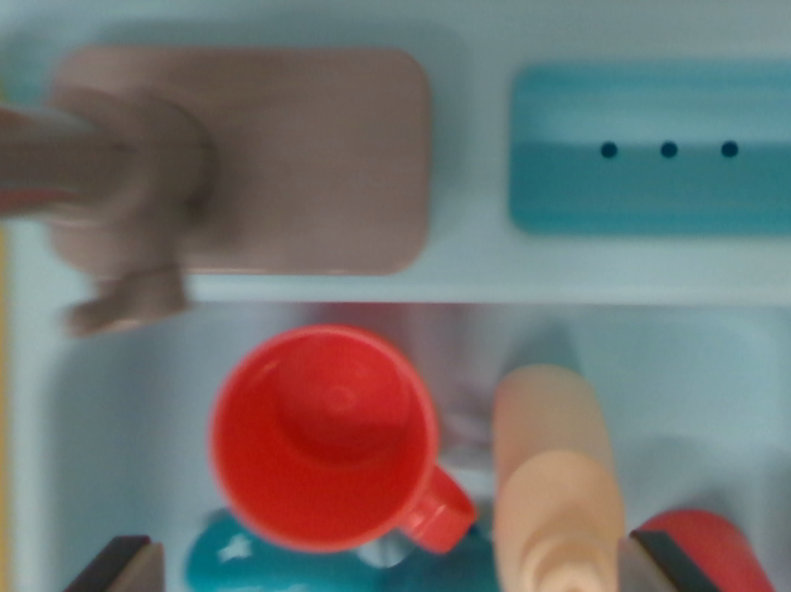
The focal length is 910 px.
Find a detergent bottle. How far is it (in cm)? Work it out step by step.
Pixel: (555, 479)
Edges: (497, 478), (616, 478)
Span in the image = 616 - 497 = 119 px
Physical span ≈ 2.8 cm
Depth = focal length * physical span / span in the image = 910 * 2.8 / 119 = 21.4 cm
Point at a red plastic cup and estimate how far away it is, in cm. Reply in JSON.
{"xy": [325, 435], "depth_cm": 27.4}
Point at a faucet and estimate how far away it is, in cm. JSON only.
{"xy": [14, 159], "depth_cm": 12.2}
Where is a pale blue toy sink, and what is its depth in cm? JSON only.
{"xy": [748, 383], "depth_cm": 27.1}
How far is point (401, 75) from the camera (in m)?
0.192
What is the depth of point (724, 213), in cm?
24.8
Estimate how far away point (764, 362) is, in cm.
26.9
